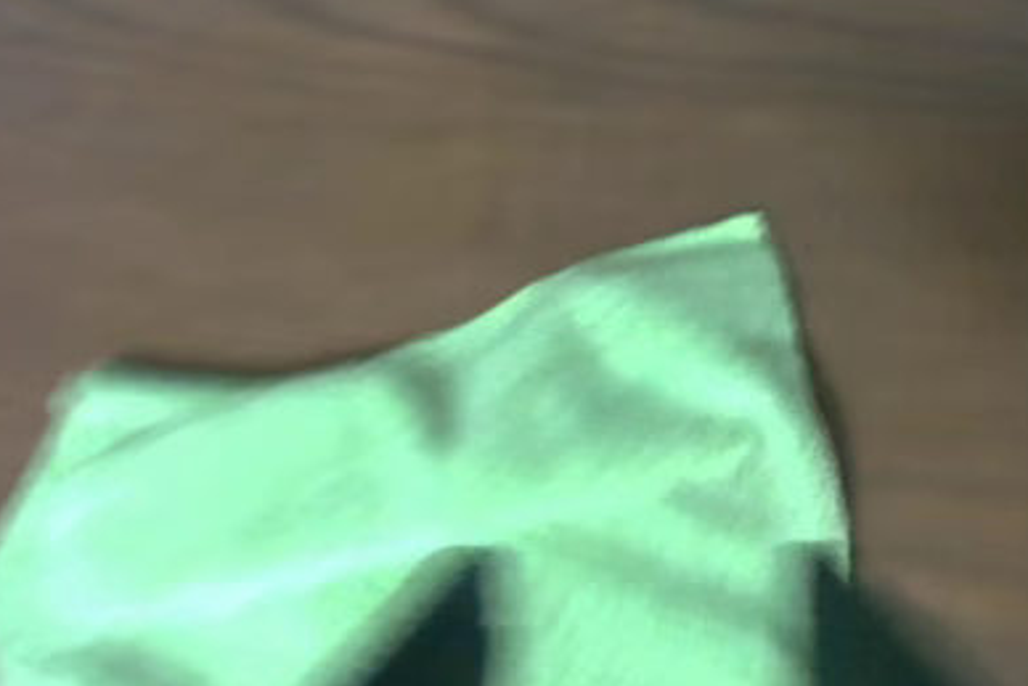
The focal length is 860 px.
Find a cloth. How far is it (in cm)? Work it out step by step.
Pixel: (581, 438)
Edge pixels: (17, 493), (838, 493)
Size in the image = 838 - 17 = 821 px
Physical size ≈ 31.2 cm
Distance from the camera = focal length × physical size / size in the image = 860 × 31.2 / 821 = 32.7 cm
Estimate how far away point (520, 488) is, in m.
0.32
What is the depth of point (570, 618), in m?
0.30
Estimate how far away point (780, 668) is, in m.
0.29
